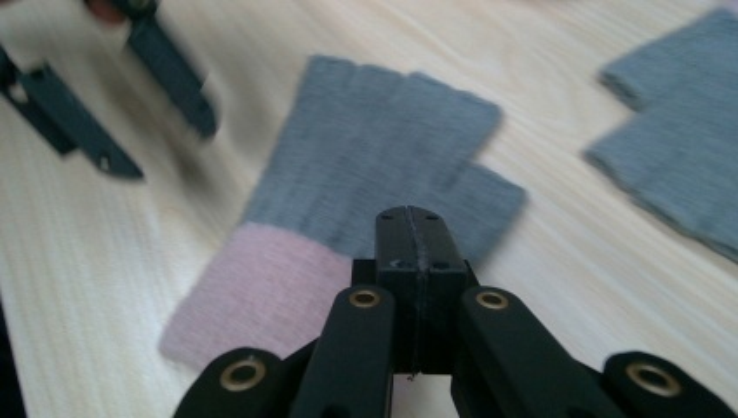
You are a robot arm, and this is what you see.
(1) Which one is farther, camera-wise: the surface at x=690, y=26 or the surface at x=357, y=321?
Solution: surface at x=690, y=26
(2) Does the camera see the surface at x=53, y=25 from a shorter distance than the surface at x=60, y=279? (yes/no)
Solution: No.
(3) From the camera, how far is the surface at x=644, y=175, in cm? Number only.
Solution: 14.8
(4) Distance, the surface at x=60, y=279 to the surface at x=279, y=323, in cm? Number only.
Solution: 9.7
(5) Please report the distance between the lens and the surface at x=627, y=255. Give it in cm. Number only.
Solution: 14.0
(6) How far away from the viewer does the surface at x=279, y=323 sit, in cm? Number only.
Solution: 13.7
